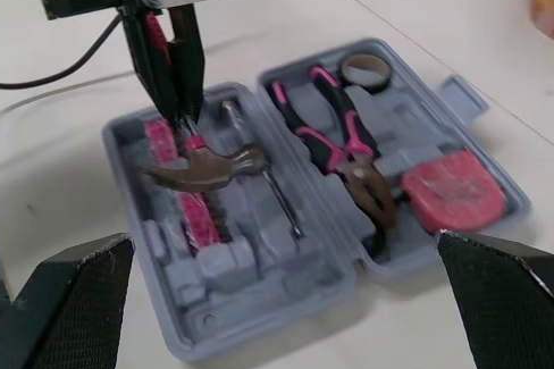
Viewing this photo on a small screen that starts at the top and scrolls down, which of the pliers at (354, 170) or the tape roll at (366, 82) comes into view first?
The tape roll
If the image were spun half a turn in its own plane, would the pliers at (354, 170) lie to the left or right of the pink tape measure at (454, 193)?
Right
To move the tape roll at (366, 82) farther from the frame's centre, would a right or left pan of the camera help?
Left
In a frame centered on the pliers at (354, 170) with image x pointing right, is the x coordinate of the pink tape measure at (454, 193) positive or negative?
Positive
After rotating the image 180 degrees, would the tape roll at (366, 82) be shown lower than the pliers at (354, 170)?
Yes
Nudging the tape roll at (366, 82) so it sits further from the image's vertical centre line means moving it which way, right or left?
Right
